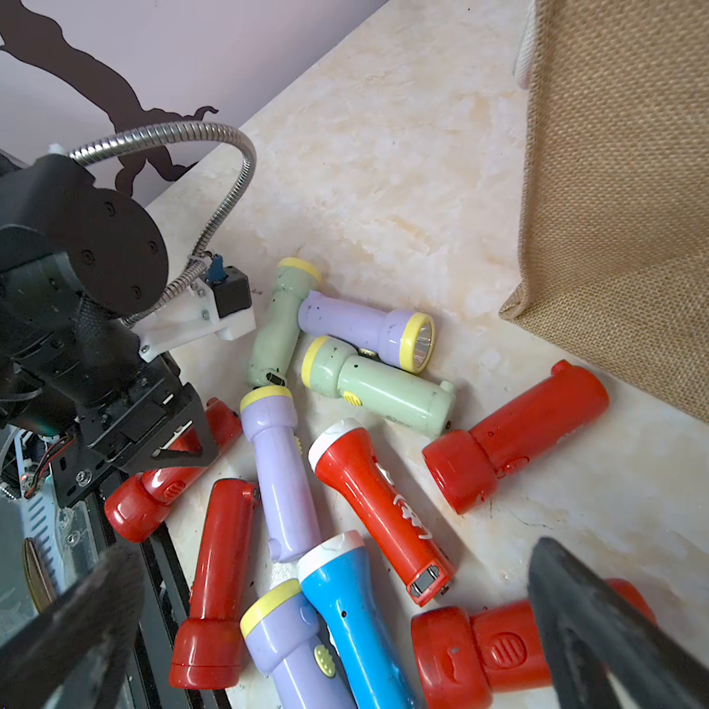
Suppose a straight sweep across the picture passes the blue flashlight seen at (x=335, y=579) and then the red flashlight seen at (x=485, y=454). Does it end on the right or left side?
right

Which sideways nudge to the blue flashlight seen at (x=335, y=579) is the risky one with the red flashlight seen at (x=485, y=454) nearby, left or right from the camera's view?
right

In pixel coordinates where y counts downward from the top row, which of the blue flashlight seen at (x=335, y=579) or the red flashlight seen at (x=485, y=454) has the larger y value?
the blue flashlight

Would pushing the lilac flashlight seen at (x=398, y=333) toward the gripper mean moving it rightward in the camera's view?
no

